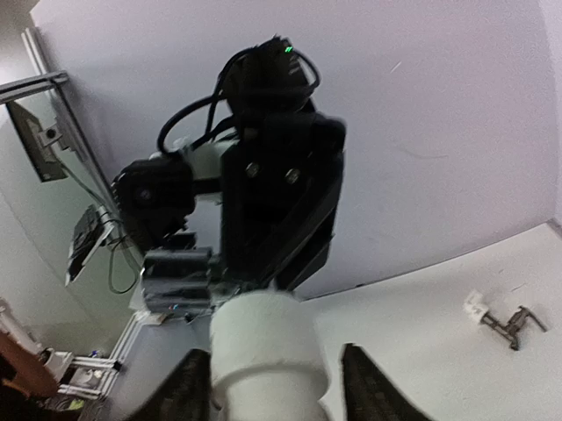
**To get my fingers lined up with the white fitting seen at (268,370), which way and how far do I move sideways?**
For the white fitting seen at (268,370): 0.4 cm to the left.

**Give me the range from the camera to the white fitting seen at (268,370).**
7.4 cm, roughly.

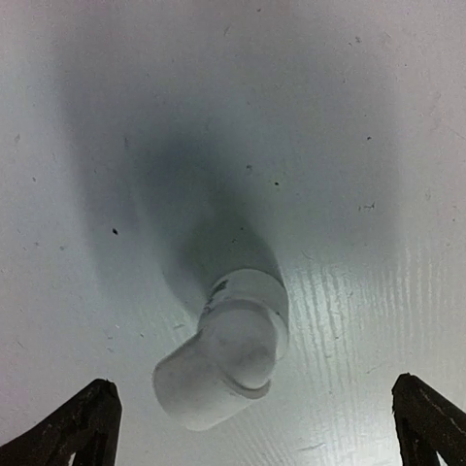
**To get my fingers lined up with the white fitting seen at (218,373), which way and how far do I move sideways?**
For the white fitting seen at (218,373): 1.4 cm to the left.

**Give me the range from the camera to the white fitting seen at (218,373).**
10.1 cm, roughly.

